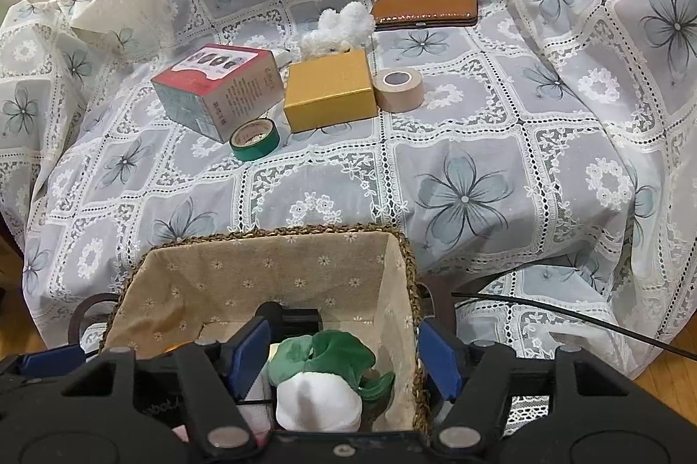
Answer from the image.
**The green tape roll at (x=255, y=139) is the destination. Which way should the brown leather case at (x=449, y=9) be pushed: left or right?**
left

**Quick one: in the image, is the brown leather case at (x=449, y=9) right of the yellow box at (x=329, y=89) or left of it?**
right

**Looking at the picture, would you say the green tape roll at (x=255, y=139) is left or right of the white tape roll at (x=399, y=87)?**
left

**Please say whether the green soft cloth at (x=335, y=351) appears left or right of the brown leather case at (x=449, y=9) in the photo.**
left

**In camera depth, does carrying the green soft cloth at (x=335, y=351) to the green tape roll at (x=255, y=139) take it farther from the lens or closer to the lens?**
farther

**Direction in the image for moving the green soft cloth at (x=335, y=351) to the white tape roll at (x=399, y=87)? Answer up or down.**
up

